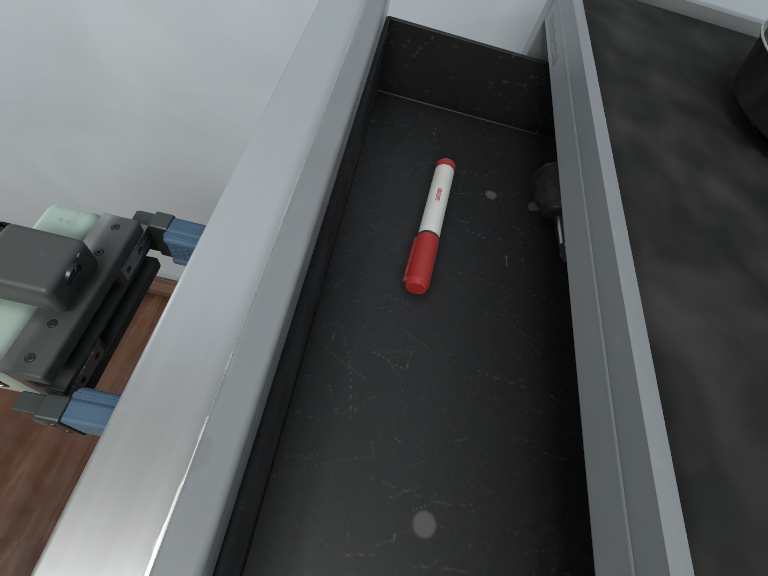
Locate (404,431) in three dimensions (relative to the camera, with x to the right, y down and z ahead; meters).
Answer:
(0.013, 0.089, 0.256)

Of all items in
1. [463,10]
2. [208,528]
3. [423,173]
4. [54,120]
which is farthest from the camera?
[54,120]

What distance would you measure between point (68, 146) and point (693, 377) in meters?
0.920

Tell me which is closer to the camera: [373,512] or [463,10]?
[373,512]

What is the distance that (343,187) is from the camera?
0.282 meters

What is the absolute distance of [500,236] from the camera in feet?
1.154

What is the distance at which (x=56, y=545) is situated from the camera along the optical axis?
12.9 centimetres

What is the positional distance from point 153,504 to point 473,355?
0.685 ft

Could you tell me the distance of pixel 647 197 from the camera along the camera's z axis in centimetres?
21.8

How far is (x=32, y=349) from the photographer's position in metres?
0.191

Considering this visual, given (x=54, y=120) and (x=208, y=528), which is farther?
(x=54, y=120)

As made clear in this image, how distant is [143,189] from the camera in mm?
789

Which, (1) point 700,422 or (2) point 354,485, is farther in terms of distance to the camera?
(2) point 354,485

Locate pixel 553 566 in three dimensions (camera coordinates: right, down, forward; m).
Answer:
(0.096, 0.158, 0.234)

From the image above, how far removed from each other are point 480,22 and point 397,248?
0.305m

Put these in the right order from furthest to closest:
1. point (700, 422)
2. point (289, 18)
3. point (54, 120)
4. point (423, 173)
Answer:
point (54, 120) > point (289, 18) > point (423, 173) > point (700, 422)

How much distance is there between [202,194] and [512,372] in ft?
2.261

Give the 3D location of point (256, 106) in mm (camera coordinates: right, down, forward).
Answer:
(-182, -260, 590)

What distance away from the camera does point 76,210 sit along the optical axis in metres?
0.231

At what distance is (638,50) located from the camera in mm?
301

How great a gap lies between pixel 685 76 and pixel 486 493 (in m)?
0.318

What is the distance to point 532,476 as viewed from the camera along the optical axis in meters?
0.257

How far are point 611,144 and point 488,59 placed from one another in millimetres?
192
